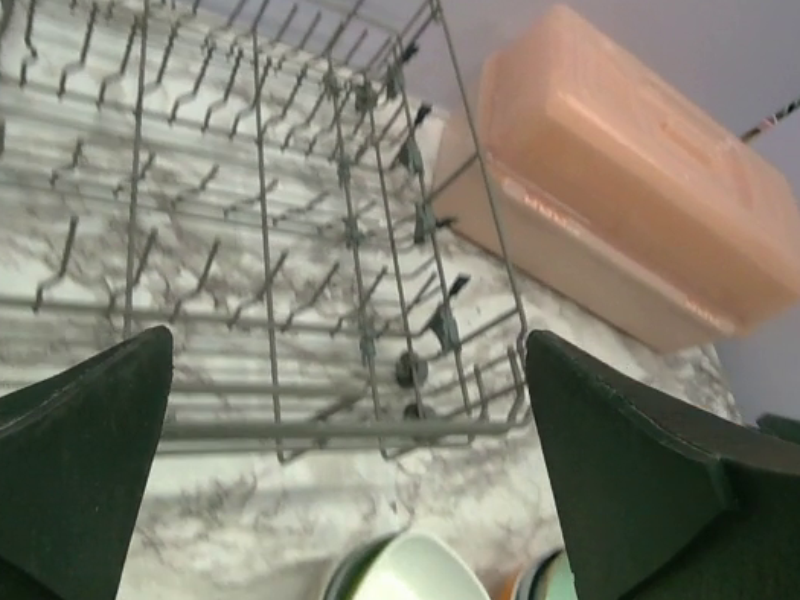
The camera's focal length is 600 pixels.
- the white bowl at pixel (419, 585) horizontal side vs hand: right
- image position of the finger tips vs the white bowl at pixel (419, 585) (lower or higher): higher
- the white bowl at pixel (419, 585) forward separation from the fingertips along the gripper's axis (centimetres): 0.9
